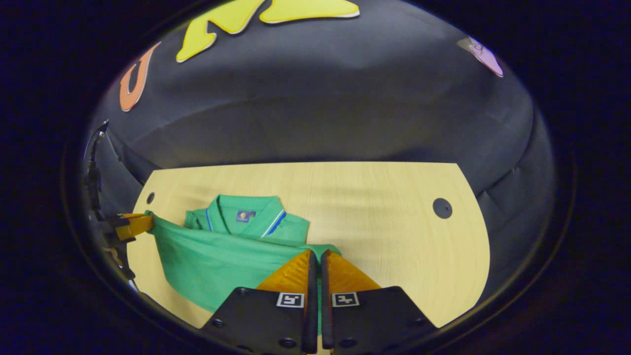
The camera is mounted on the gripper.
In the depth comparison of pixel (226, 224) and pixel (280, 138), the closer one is pixel (226, 224).
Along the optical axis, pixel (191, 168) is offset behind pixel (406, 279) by 8.3 inches.
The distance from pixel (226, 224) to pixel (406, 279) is 13.8 inches.
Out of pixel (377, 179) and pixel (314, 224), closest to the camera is pixel (314, 224).
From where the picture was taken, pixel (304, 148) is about 13.5 inches away.
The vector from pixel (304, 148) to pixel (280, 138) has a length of 2.3 inches.
